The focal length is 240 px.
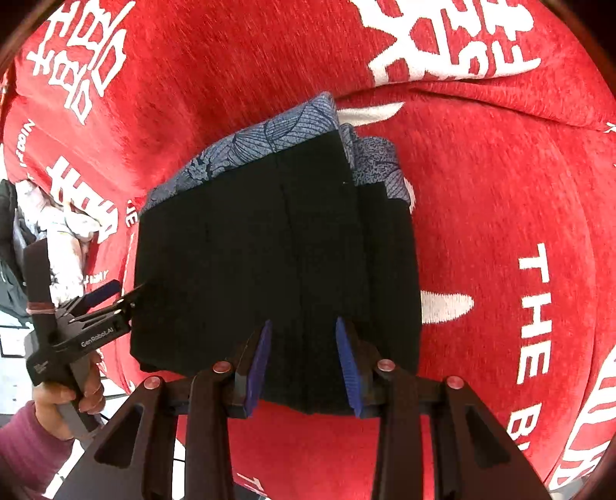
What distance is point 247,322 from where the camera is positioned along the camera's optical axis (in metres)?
0.15

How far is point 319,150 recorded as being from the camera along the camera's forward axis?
0.14 meters

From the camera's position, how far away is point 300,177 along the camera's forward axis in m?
0.15

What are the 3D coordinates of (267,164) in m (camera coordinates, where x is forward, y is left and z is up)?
(0.162, 0.026, 0.069)

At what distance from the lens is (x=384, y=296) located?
0.13 metres

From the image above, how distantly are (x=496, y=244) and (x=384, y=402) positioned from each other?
16.8 cm

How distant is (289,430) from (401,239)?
0.19 m

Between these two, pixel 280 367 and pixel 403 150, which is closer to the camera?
pixel 280 367

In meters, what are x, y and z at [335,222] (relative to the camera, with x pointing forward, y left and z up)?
(0.139, -0.019, 0.022)

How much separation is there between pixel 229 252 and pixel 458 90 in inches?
10.89

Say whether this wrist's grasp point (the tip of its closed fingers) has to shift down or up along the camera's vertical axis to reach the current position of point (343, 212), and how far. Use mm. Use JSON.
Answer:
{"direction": "up", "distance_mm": 65}

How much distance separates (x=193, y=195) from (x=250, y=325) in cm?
13.4

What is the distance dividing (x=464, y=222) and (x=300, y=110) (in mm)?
155

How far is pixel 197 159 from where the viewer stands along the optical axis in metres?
0.20

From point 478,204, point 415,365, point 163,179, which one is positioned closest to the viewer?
point 415,365

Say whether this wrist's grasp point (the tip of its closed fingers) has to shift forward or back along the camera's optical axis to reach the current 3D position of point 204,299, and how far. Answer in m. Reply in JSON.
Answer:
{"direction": "forward", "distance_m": 0.048}

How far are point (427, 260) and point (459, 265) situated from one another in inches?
1.11

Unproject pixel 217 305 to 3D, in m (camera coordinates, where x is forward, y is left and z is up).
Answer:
(0.170, 0.065, -0.034)

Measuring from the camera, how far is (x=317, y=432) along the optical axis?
0.17 metres

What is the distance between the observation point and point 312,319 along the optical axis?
13.3cm

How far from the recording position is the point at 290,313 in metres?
0.14

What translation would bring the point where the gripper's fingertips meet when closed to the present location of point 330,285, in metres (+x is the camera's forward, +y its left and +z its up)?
(0.004, -0.014, 0.022)

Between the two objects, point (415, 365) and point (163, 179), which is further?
point (163, 179)

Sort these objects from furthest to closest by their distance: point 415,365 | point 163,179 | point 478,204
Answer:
point 163,179 > point 478,204 > point 415,365

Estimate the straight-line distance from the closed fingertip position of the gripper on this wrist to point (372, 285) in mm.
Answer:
44

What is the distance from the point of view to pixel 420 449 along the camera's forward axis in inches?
1.59

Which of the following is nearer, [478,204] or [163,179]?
[478,204]
